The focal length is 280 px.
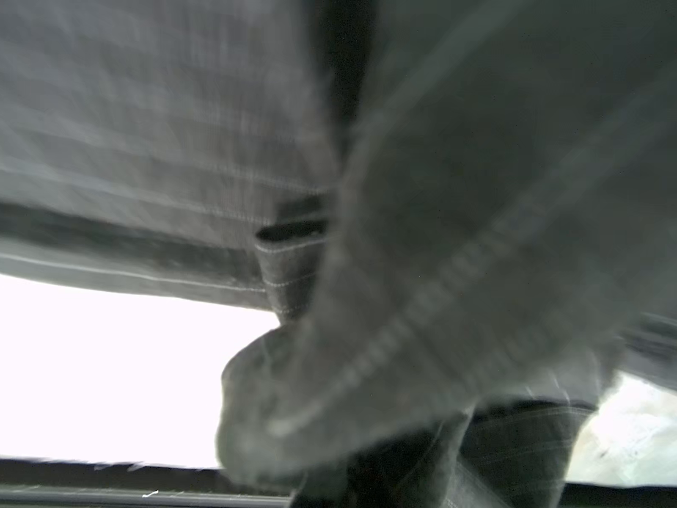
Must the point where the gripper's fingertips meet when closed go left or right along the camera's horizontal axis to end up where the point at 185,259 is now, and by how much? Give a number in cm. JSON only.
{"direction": "left", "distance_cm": 4.5}

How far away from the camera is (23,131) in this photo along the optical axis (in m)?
0.068

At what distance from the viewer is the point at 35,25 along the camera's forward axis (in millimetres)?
60

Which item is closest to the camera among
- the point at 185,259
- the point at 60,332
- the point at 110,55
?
the point at 110,55

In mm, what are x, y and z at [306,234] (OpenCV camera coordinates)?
(-9, -5, 83)

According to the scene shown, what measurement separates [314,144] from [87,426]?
0.556 feet

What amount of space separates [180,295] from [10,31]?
68mm

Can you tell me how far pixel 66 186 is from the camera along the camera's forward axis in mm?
74

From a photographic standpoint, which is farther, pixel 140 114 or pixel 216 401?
pixel 216 401

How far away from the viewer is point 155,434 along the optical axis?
14.5 centimetres

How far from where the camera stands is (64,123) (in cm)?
6.8

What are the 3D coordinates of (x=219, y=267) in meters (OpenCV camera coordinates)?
(-0.037, 0.004, 0.088)

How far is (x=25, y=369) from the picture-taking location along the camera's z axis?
0.395 feet

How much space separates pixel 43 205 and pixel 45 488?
0.176 meters

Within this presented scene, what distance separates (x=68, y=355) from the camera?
0.387 ft

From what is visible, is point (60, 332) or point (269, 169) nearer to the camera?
point (269, 169)

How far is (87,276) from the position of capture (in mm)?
83

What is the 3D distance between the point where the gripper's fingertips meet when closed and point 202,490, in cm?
13.1

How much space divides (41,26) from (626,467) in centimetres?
32.8

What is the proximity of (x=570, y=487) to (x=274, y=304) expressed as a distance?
0.242 meters

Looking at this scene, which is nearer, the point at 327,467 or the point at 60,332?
the point at 327,467

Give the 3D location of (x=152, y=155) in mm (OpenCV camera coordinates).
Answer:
(-48, -24, 73)

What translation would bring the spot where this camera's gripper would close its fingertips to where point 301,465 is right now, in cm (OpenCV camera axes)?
(-0.8, 0.0, -2.3)

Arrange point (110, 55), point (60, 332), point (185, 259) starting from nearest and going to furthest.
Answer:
point (110, 55), point (185, 259), point (60, 332)

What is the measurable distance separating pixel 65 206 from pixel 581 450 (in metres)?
0.268

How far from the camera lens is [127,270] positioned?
0.084 metres

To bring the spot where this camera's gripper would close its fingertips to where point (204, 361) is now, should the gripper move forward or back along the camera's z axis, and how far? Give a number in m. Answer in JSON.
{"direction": "forward", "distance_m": 0.029}
